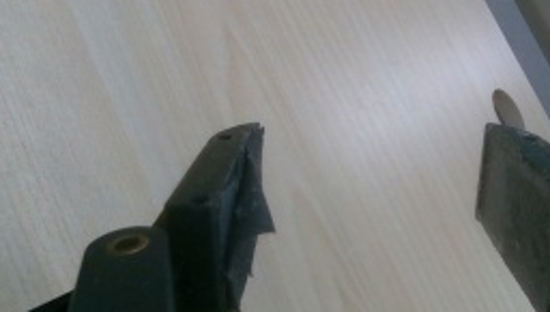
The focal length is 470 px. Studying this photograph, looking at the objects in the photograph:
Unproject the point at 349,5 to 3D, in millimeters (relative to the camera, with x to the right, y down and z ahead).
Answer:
(50, -102, 308)

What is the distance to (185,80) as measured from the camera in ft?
0.69

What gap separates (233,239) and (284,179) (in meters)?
0.14

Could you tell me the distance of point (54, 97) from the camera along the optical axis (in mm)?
176

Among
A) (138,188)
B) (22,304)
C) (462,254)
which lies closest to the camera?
(22,304)

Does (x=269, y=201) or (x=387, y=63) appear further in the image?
(x=387, y=63)

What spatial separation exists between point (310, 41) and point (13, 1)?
0.15 metres

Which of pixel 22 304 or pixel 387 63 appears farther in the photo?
pixel 387 63

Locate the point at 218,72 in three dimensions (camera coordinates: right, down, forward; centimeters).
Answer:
(-2.6, -4.0, 22.3)

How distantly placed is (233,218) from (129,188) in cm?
10.7

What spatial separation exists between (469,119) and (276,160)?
20.3cm

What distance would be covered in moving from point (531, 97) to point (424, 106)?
0.20 m

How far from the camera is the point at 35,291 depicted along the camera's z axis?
15.4 centimetres

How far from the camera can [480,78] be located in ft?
1.29

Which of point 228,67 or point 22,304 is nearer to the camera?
point 22,304

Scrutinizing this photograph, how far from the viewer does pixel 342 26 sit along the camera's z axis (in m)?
0.29

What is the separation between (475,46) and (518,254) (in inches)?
14.81

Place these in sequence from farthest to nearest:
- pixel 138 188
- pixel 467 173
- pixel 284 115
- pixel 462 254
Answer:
1. pixel 467 173
2. pixel 462 254
3. pixel 284 115
4. pixel 138 188

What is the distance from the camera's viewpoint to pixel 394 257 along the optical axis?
252 mm

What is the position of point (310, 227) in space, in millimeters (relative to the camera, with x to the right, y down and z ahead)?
(17, 34, 225)

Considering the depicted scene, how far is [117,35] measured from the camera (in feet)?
0.65

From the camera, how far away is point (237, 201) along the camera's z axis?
0.288 ft

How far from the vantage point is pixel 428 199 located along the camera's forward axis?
11.34 inches
